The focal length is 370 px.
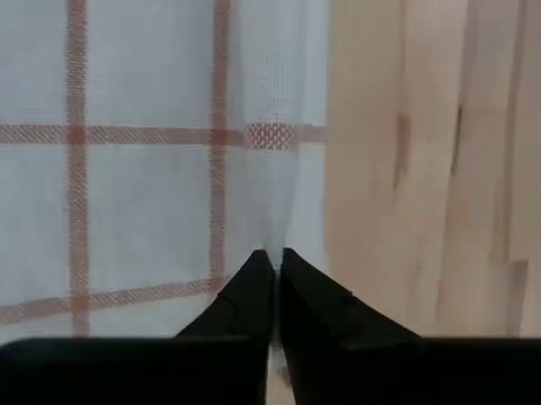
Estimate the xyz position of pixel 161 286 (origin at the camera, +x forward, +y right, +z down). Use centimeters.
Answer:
(15.6, -4.8, 3.7)

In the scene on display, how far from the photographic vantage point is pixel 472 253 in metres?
0.25

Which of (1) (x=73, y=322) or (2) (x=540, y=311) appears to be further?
(2) (x=540, y=311)

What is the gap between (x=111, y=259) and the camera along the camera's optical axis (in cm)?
14.5

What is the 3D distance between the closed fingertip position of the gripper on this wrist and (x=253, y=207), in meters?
0.06

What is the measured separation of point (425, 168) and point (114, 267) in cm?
17.6

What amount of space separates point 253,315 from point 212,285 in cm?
10.6

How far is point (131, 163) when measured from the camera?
0.14 m

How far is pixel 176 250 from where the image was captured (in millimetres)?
157

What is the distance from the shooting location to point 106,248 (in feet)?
0.47

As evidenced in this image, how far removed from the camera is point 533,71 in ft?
0.83

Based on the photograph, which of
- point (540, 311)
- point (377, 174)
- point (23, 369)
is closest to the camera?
point (23, 369)

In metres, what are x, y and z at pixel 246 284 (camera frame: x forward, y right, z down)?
(0.079, -0.005, 0.018)

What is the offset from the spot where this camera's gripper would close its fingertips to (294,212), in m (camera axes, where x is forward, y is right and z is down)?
(0.072, 0.010, -0.016)

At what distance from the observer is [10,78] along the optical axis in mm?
123

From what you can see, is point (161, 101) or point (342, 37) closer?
point (161, 101)

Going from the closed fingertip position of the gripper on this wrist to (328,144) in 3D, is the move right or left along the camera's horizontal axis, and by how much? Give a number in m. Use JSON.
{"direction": "right", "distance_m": 0.027}

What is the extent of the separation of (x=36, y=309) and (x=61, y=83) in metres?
0.09

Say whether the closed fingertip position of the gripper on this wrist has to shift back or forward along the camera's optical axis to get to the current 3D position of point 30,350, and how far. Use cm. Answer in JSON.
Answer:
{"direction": "back", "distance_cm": 7.7}

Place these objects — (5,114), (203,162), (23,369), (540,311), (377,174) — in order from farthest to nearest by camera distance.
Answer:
(540,311) > (377,174) > (203,162) > (5,114) > (23,369)

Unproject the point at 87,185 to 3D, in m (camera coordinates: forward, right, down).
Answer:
(0.138, -0.072, -0.007)

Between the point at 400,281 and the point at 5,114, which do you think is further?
the point at 400,281

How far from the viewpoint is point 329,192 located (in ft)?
0.62

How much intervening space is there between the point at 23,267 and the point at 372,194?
0.17 m

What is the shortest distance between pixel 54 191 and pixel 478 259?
0.25 meters

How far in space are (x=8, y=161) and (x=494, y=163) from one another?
26.8cm

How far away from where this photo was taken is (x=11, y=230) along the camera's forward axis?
128 mm
